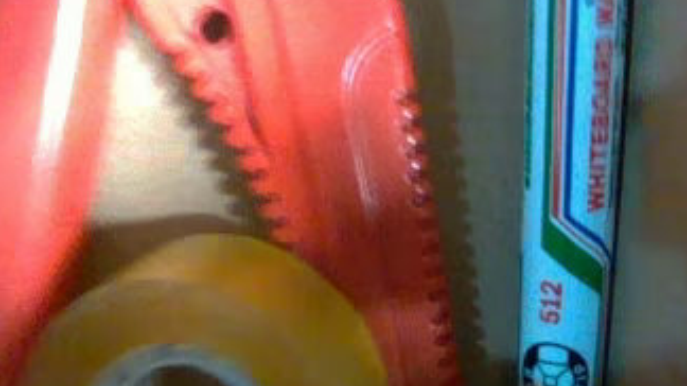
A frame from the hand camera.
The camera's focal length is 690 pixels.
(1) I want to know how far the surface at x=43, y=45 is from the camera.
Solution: 9.7 cm
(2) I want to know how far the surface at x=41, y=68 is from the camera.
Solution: 9.8 cm
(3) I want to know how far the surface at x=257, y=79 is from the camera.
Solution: 10.2 cm
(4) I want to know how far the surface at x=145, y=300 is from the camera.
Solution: 9.7 cm
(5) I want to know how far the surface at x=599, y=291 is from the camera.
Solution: 10.9 cm
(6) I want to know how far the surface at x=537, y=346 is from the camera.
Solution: 11.3 cm
